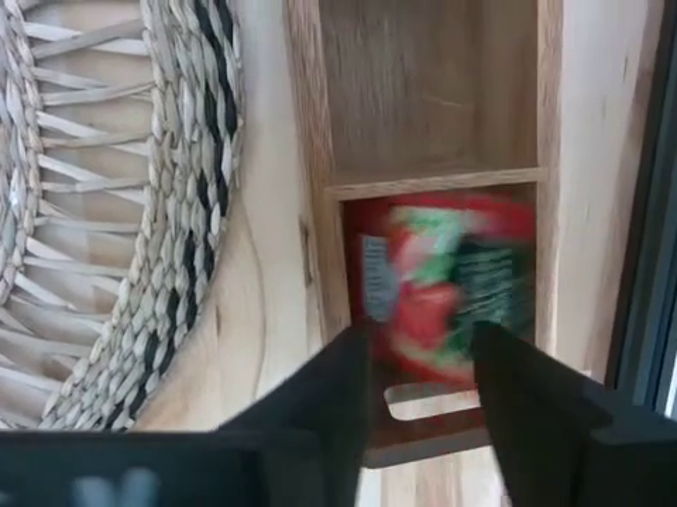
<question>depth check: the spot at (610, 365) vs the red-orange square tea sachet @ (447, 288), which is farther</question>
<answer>spot at (610, 365)</answer>
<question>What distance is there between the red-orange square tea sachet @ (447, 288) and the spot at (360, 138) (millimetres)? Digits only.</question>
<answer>83</answer>
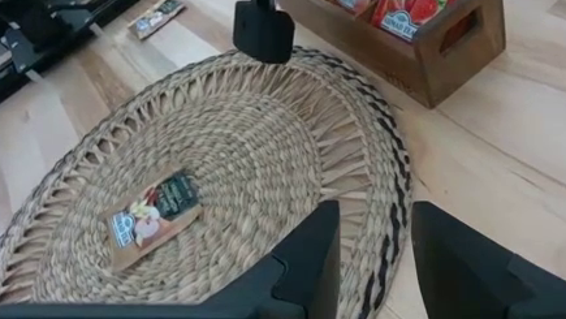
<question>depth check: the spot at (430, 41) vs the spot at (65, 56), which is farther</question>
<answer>spot at (65, 56)</answer>
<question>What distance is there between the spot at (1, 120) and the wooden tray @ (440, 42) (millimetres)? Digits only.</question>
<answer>593</answer>
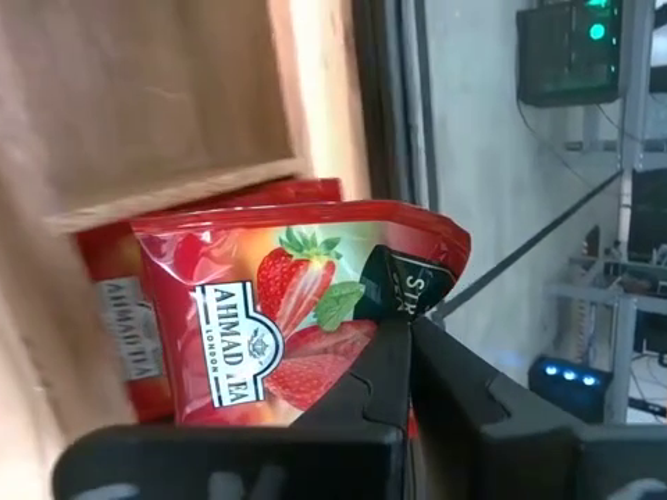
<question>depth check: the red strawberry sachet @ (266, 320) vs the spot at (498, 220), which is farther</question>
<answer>spot at (498, 220)</answer>
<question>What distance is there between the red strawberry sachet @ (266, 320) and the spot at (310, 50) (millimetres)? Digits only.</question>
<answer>137</answer>
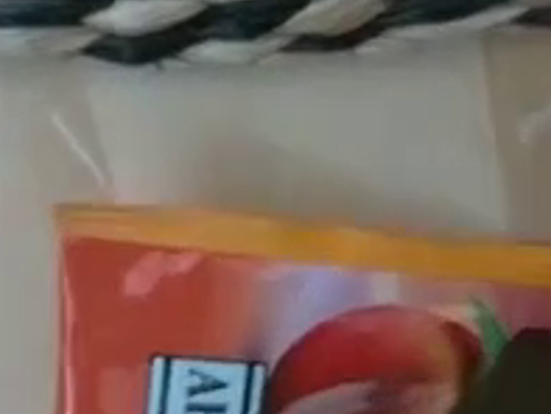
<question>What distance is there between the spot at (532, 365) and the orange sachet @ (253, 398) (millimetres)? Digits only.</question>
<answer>30</answer>
